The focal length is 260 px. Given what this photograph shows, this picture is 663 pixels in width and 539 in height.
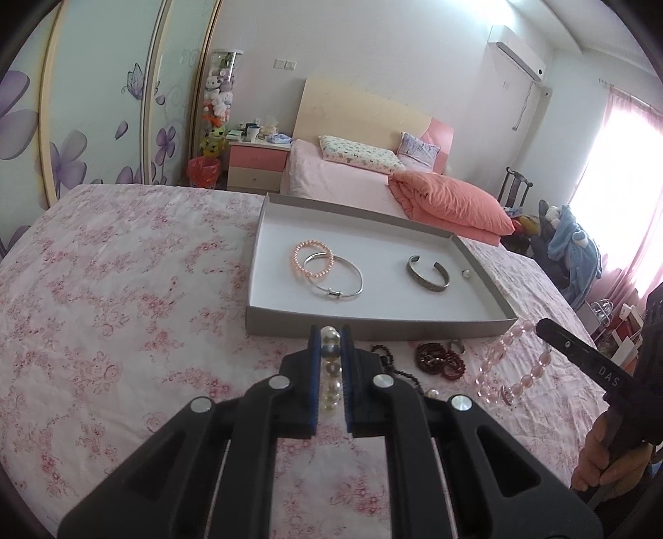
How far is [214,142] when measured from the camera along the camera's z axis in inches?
65.81

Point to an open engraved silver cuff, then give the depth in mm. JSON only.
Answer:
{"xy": [427, 272], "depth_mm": 352}

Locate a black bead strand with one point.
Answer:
(394, 365)

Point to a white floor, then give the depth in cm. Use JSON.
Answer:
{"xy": [384, 294], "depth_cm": 28.8}

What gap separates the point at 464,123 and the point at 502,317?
8.639ft

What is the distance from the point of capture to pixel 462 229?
1250mm

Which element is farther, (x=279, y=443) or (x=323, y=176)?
(x=323, y=176)

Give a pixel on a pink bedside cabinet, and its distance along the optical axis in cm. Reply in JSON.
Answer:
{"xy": [257, 166], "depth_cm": 176.2}

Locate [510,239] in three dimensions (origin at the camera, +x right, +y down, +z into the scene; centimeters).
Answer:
(169.2, -29.7, 195.4)

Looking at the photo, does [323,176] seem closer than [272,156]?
Yes

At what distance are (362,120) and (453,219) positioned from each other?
4.248 feet

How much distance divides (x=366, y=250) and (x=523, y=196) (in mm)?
2873

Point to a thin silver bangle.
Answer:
(334, 276)

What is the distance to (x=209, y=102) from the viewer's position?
147.4cm

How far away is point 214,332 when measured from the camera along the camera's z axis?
0.636 ft

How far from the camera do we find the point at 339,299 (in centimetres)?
26.2

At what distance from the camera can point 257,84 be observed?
1614 mm

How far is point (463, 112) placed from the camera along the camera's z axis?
6.454 ft

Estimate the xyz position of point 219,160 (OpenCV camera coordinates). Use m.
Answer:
(-0.889, -0.885, 1.772)

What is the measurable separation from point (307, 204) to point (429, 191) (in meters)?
1.01

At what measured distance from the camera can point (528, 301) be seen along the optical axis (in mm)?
388

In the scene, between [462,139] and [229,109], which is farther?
[462,139]

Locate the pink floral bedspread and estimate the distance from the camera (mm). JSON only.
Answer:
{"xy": [125, 291], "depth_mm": 188}
